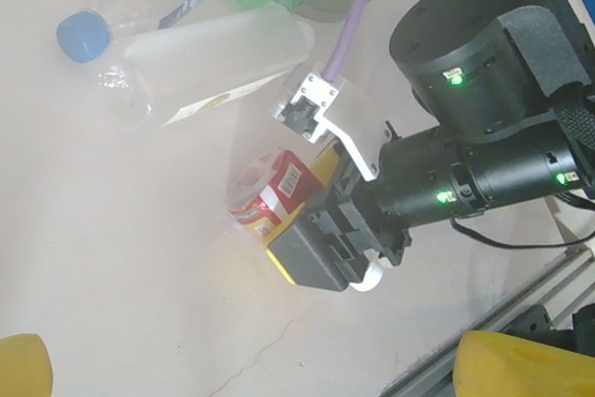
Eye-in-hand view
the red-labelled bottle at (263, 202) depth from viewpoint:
33 cm
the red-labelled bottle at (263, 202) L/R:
Right
